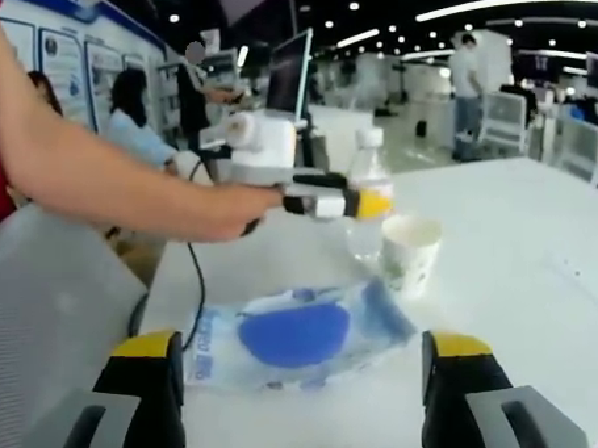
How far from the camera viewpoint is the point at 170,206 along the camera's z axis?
23.4 cm

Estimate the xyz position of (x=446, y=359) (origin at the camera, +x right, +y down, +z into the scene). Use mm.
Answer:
(50, 47, 78)

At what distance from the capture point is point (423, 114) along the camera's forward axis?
4.327 metres

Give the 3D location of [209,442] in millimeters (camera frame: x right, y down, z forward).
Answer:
(-72, 178, 166)

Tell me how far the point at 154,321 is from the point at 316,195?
0.809 ft

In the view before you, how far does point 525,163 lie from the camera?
28.57 inches

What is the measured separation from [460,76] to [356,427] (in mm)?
3652

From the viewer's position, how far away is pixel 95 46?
175.2 cm

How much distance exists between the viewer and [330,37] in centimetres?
434.0

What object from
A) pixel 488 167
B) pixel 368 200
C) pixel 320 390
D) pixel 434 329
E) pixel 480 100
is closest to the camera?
pixel 320 390

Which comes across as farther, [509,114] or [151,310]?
[509,114]

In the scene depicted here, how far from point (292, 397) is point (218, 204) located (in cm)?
19.2

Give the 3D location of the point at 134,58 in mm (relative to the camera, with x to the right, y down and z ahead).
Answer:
(-2232, -2218, 2794)

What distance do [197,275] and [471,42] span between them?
3.813 m

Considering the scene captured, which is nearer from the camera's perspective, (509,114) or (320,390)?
(320,390)

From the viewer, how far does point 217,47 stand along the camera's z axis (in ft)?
12.907

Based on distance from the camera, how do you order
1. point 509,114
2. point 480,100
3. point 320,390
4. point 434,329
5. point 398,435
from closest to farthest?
1. point 398,435
2. point 320,390
3. point 434,329
4. point 509,114
5. point 480,100

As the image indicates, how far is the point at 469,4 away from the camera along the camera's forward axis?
2885mm

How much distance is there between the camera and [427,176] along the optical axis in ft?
2.180

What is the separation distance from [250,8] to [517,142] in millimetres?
2565

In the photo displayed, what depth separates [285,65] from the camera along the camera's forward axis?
0.718m

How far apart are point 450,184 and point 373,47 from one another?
506.6 cm

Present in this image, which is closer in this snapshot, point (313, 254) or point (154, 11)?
point (313, 254)
